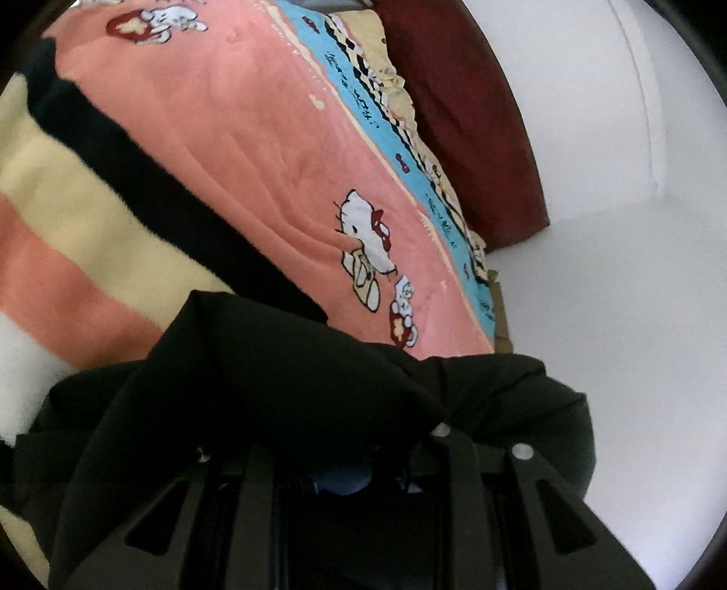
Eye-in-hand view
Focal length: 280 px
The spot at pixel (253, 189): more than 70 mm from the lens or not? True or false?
true
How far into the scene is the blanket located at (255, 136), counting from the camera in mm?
It's 200 mm away.
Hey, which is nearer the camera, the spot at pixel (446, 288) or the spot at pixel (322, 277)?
The nearer one is the spot at pixel (322, 277).
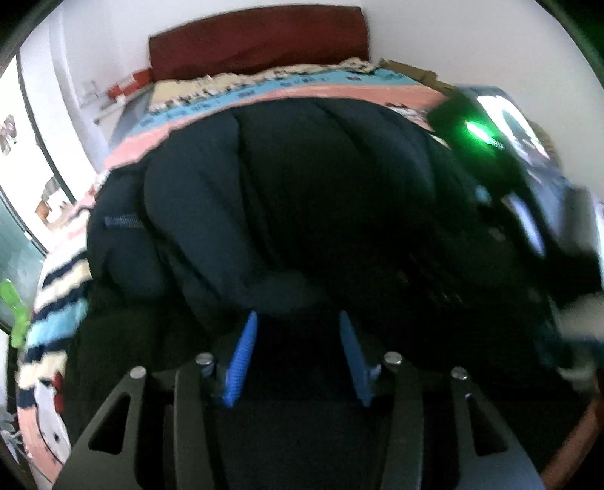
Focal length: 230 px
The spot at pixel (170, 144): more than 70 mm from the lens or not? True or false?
true
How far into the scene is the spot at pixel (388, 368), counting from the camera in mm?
It's 69 mm away.
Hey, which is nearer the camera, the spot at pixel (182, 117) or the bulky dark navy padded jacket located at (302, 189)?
The nearer one is the bulky dark navy padded jacket located at (302, 189).
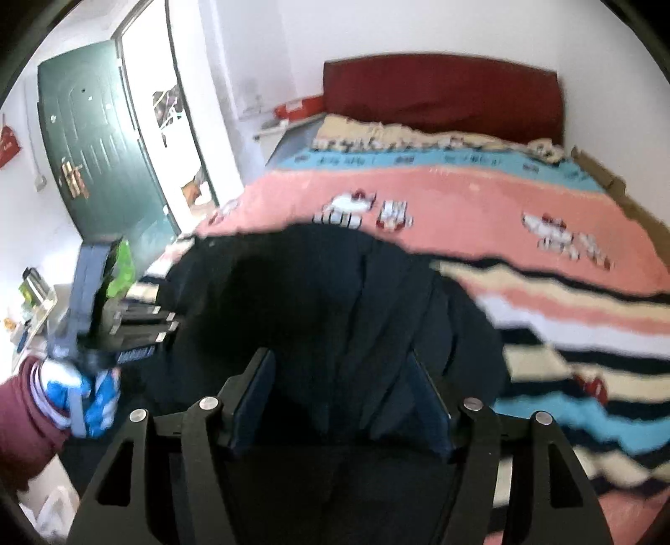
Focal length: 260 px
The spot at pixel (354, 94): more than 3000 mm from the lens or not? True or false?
false
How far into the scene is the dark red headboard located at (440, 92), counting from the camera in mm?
It's 1070 mm away.
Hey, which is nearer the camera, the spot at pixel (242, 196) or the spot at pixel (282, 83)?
The nearer one is the spot at pixel (242, 196).
